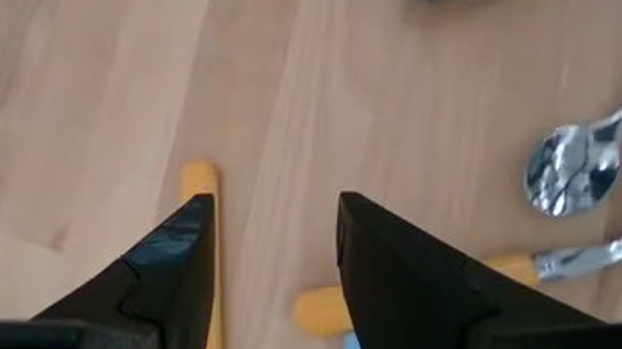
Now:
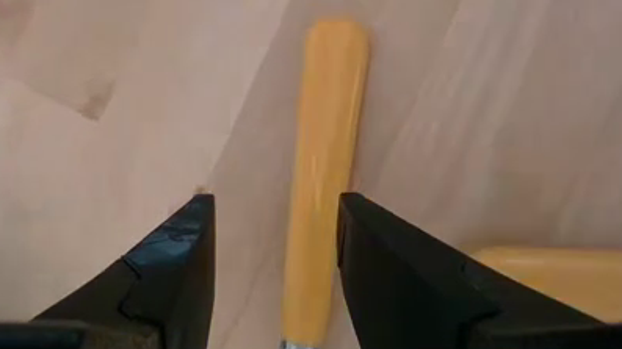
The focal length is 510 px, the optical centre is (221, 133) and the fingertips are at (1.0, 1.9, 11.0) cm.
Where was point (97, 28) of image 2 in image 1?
[53, 188]
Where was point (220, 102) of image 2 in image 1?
[137, 225]
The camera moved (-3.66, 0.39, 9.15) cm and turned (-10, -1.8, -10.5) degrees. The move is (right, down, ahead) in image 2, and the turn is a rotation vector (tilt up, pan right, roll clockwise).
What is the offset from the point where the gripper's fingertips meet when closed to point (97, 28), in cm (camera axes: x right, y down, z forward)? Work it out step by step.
Same point in image 1: (53, 188)
Lens distortion: small
With the camera's turn undone = (53, 188) rotated by (10, 1.8, 10.5) degrees = (71, 69)
Shift in y = 69 − 28 = 41 px
Pixels from centre = 69 − 133 = -64 px
Depth = (focal length × move down − pixels from centre × move ahead) ÷ shift = (510 × 0.39 − (-64) × 9.15) ÷ 41 = (198.9 − (-585.6)) ÷ 41 = 784.5 ÷ 41 = 19.1 cm
Right of the camera = (x − centre x) × depth ÷ focal length = (97 − 221) × 19.1 ÷ 510 = -4.6 cm
Down from the camera = (y − centre y) × depth ÷ focal length = (28 − 133) × 19.1 ÷ 510 = -3.9 cm
From the fingertips = (right, down, depth) − fingertips = (-4.6, -3.9, 19.1) − (1.0, 1.9, 11.0) = (-5.6, -5.8, 8.1) cm
Is that point where the fingertips would close? no
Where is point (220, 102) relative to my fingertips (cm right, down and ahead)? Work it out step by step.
Same point in image 1: (137, 225)
Lens distortion: small
With the camera's turn undone = (137, 225) rotated by (10, 1.8, 10.5) degrees = (147, 120)
Shift in x = 147 − 220 = -73 px
Pixels from centre = 147 − 221 = -74 px
Depth = (focal length × move right − pixels from centre × move ahead) ÷ shift = (510 × (-3.66) − (-74) × 9.15) ÷ (-73) = (-1866.6 − (-677.1)) ÷ (-73) = -1189.5 ÷ (-73) = 16.3 cm
Right of the camera = (x − centre x) × depth ÷ focal length = (220 − 221) × 16.3 ÷ 510 = 0.0 cm
Down from the camera = (y − centre y) × depth ÷ focal length = (102 − 133) × 16.3 ÷ 510 = -1.0 cm
From the fingertips = (right, down, depth) − fingertips = (0.0, -1.0, 16.3) − (1.0, 1.9, 11.0) = (-1.0, -2.9, 5.3) cm
Is that point where the fingertips would close? no
